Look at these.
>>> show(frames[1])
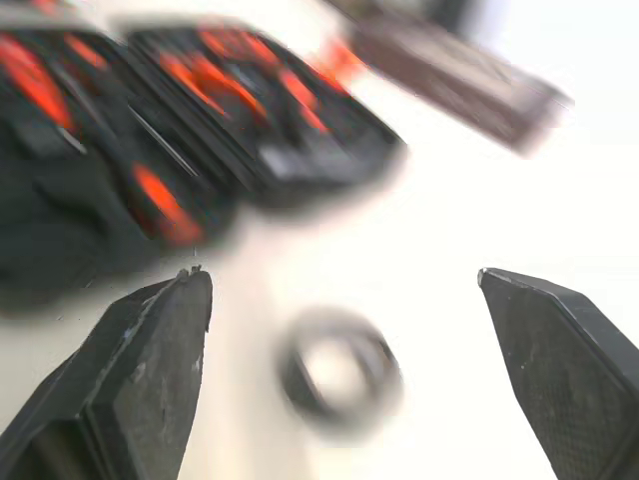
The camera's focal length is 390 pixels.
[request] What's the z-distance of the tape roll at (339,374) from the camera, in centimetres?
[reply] 19.4 cm
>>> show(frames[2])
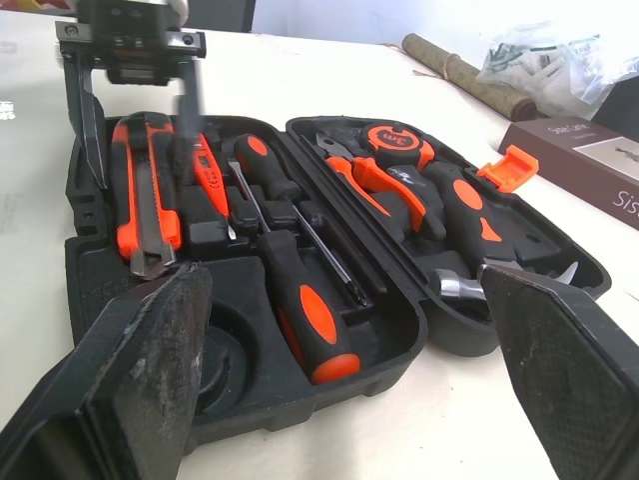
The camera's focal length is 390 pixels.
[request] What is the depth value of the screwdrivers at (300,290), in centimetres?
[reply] 18.7 cm
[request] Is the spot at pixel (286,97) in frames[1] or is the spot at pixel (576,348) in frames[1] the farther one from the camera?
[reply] The spot at pixel (286,97) in frames[1]
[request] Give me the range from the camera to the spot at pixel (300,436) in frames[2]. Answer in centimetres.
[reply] 16.4 cm
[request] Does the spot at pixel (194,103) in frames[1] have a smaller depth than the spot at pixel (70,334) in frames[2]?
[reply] No
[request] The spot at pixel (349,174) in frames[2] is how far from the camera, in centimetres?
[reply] 29.5 cm
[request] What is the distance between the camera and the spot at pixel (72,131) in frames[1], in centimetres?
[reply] 23.5 cm
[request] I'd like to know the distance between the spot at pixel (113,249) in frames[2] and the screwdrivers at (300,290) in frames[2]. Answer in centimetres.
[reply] 9.3 cm
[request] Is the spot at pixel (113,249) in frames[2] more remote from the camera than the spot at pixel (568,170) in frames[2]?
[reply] No
